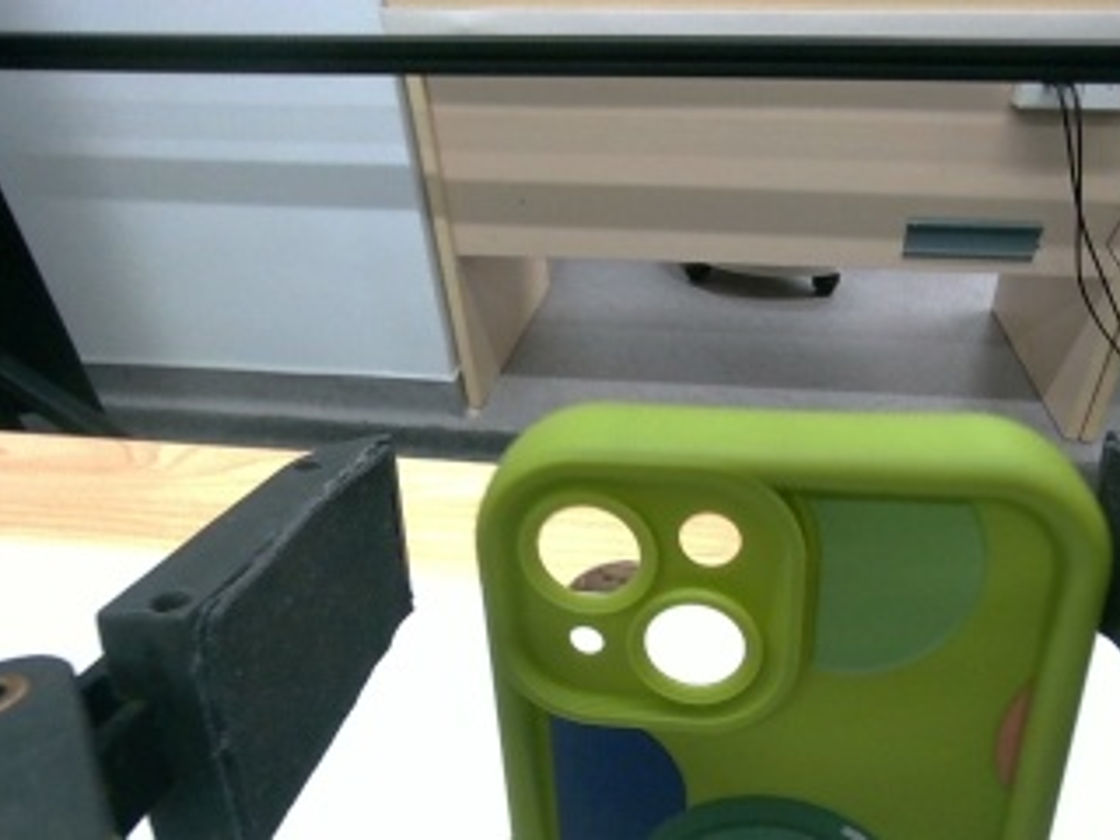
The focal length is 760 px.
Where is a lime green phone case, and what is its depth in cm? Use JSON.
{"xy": [796, 586], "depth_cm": 9.3}
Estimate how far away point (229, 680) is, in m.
0.064
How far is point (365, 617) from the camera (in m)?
0.087
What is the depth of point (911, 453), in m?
0.088
